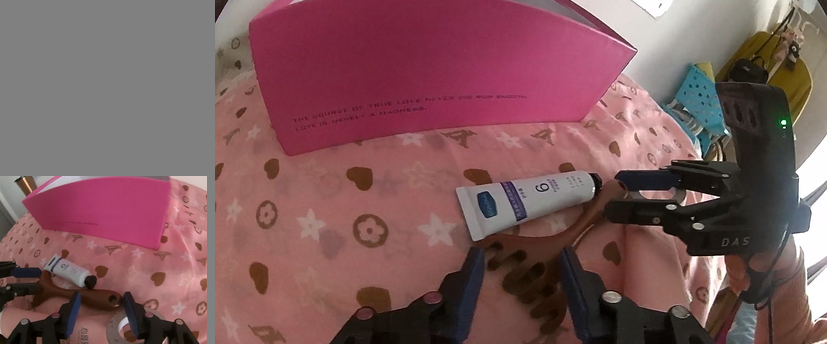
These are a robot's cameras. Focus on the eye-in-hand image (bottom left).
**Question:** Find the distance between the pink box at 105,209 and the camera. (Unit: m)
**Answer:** 0.129

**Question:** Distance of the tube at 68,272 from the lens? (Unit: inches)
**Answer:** 5.4

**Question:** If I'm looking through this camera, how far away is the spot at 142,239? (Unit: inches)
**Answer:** 5.8

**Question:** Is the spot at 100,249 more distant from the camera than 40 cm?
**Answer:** No

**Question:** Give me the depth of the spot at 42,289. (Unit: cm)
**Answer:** 13.8

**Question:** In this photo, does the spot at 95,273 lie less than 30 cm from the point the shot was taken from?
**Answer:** Yes

